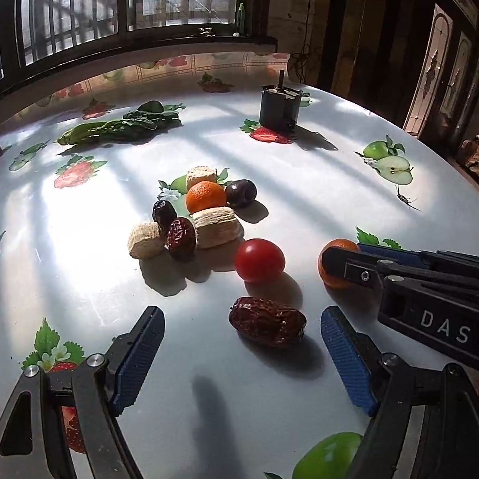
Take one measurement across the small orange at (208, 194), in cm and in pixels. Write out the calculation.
Actual size ≈ 3.1 cm
Edges: (186, 199), (224, 191)
Size in pixels = √((224 − 186)² + (199 − 191)²) = 39 px
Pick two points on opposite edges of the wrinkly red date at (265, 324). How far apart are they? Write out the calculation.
Actual size ≈ 2.4 cm
Edges: (260, 343), (273, 301)
Size in pixels = √((273 − 260)² + (343 − 301)²) = 44 px
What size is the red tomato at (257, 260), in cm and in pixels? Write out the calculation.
Actual size ≈ 3.2 cm
Edges: (235, 260), (284, 260)
Size in pixels = 284 − 235 = 49 px
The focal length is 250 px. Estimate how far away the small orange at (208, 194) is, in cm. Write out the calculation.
Distance = focal length × actual size / size in pixels = 250 × 3.1 / 39 = 19.9 cm
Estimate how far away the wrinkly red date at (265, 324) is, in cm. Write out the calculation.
Distance = focal length × actual size / size in pixels = 250 × 2.4 / 44 = 13.6 cm
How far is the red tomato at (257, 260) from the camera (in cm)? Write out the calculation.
Distance = focal length × actual size / size in pixels = 250 × 3.2 / 49 = 16.3 cm
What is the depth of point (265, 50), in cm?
101.2
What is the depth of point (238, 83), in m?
0.50
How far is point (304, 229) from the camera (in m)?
0.20
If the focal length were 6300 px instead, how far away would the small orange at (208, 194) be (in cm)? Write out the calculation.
Distance = focal length × actual size / size in pixels = 6300 × 3.1 / 39 = 500.8 cm
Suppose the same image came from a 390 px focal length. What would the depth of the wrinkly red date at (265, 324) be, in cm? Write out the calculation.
Distance = focal length × actual size / size in pixels = 390 × 2.4 / 44 = 21.3 cm
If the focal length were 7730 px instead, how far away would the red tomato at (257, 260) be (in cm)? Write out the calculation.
Distance = focal length × actual size / size in pixels = 7730 × 3.2 / 49 = 504.8 cm
